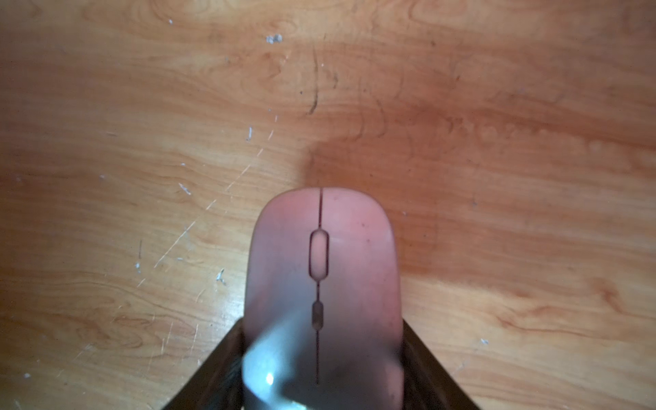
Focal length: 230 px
Could you estimate how far the point at (x=585, y=338) is from the camera in millimeters? Answer in JSON.
Answer:
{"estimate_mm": 108}
Which object lies further away from the lens, the silver mouse at (x=321, y=255) or the point at (x=289, y=184)? Answer in JSON.
Answer:
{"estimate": "point at (x=289, y=184)"}
Please compute the straight-line distance between the silver mouse at (x=321, y=255) and the point at (x=310, y=350). In millimeters, please. Answer in JSON.
Answer:
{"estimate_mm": 26}
How far is the point at (x=101, y=291) from where the picture was taken in millimeters? Answer in JSON.
Answer:
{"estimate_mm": 141}
Please tell me the depth of the point at (x=224, y=385) as seen from the camera. In millimeters, please. Answer in JSON.
Answer:
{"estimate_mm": 72}
